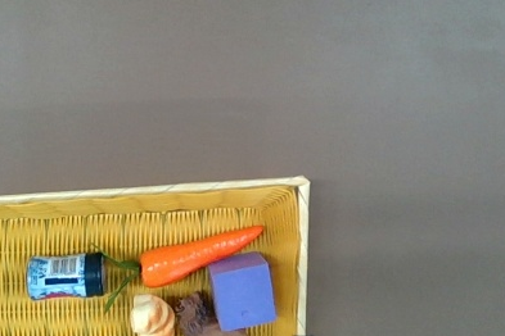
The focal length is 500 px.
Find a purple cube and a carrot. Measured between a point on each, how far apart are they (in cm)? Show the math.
Purple cube: pixel (240, 278), depth: about 51.2 cm
Carrot: pixel (163, 266), depth: about 53.3 cm
Offset in the image plane: about 8.1 cm
Depth offset = 53.3 - 51.2 = 2.1 cm
Total distance = sqrt(offset in the image plane^2 + depth offset^2) = sqrt(8.1^2 + 2.1^2) = 8.4 cm
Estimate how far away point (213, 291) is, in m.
0.524
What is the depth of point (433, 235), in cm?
57.2
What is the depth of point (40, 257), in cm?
53.5
